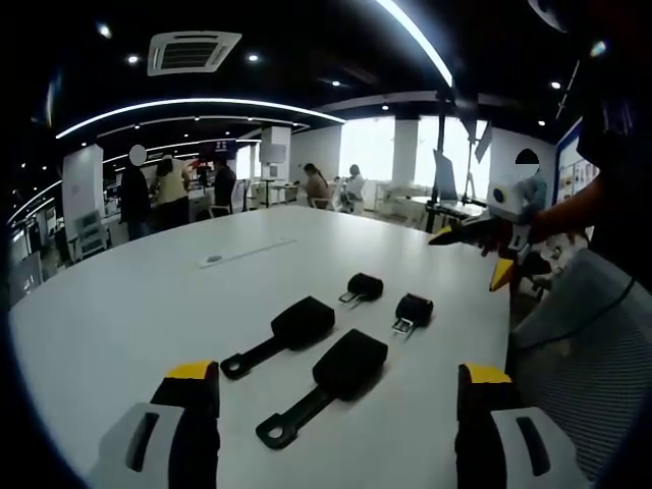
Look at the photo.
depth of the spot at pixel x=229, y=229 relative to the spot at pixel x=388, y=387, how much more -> 513 mm
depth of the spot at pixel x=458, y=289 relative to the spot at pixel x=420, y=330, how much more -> 102 mm
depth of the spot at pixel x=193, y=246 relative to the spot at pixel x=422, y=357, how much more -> 314 mm
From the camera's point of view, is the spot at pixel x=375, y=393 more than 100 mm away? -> yes
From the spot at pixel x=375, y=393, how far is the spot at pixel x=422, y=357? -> 81 mm
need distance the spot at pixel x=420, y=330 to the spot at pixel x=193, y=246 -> 620 mm
